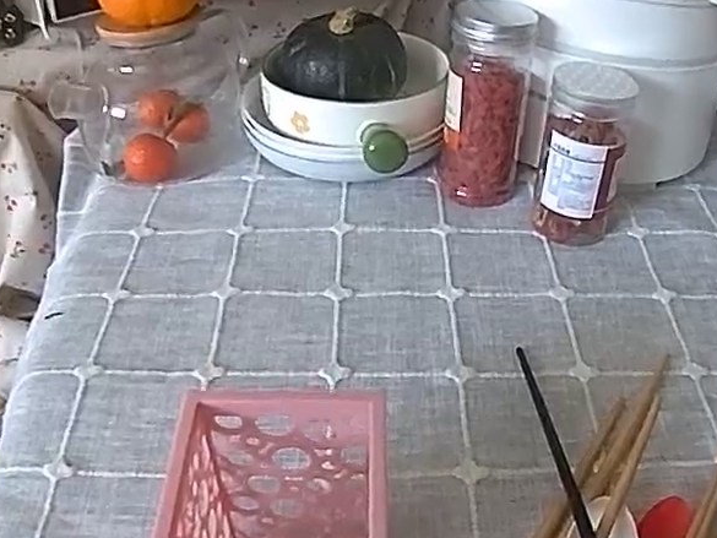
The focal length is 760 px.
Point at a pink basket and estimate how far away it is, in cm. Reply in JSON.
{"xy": [270, 532], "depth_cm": 32.9}
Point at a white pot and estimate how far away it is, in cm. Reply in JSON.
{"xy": [645, 1], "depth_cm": 45.0}
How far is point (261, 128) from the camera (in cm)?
54.8
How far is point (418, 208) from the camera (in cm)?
54.3
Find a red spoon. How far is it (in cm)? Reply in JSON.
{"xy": [664, 527], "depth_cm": 33.6}
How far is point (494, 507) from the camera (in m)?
0.357
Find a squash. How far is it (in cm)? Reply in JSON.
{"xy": [345, 56], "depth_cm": 52.8}
